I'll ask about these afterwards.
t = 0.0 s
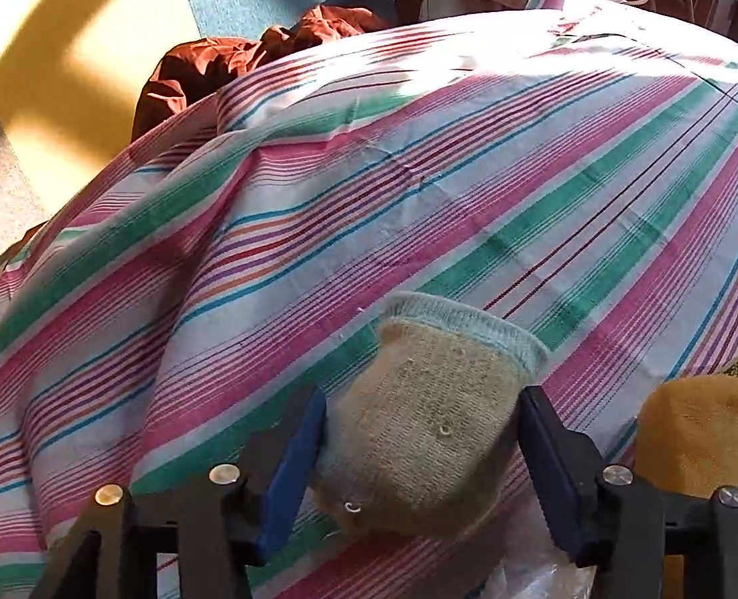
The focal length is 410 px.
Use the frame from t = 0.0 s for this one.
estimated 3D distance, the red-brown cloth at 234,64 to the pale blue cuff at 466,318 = 0.381 m.
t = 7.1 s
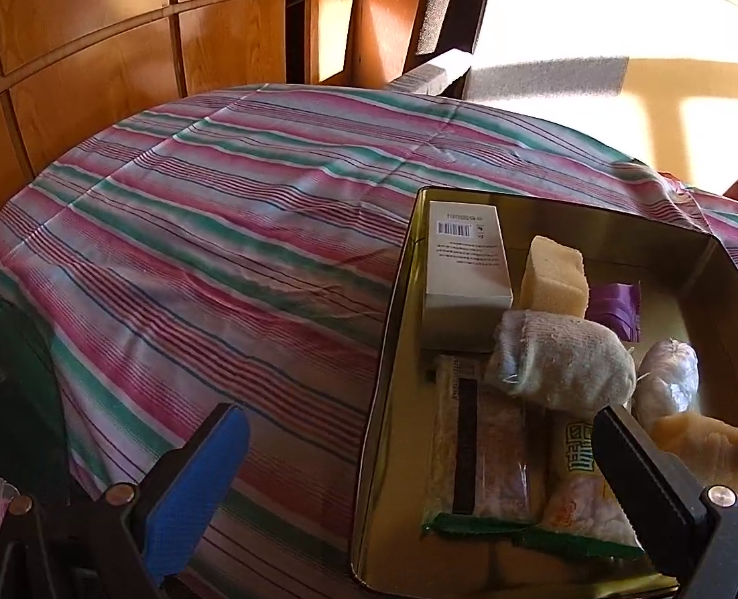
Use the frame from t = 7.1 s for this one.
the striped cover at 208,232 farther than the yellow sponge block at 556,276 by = 0.137 m.
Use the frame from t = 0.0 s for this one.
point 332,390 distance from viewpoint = 0.155 m.
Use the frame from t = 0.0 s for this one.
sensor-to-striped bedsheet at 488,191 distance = 0.202 m.
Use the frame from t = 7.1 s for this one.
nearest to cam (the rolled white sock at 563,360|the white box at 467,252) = The rolled white sock.
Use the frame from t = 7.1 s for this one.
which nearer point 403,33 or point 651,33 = Point 651,33.
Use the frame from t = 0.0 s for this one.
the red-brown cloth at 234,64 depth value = 0.359 m.
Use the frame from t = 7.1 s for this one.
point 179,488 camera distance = 0.076 m.
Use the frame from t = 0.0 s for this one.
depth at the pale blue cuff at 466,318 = 0.125 m.
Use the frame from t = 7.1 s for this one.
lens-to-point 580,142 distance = 0.466 m.
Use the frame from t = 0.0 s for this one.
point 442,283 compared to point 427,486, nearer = Point 427,486.
